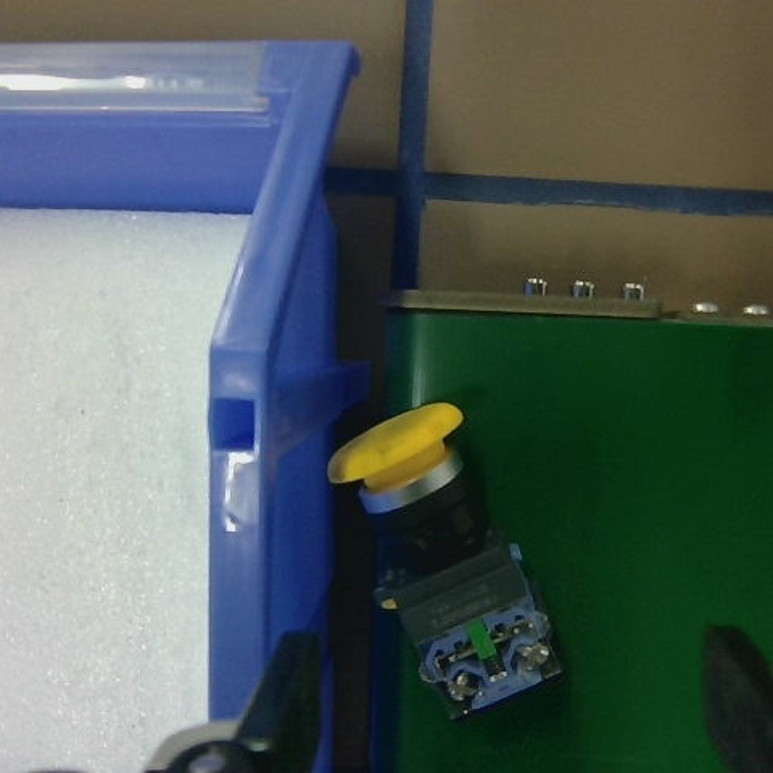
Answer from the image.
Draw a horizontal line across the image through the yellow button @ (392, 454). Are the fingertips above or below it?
In the image, the fingertips are below the yellow button @ (392, 454).
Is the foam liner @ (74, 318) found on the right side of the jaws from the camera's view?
no
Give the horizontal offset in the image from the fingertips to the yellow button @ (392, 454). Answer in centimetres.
For the yellow button @ (392, 454): 2.8 centimetres to the left.
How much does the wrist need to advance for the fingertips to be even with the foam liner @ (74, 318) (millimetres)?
109 millimetres from the fingertips.
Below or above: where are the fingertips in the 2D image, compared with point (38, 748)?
The fingertips appear above point (38, 748) in the 2D image.
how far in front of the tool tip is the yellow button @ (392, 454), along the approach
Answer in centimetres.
The yellow button @ (392, 454) is 4.9 centimetres ahead.
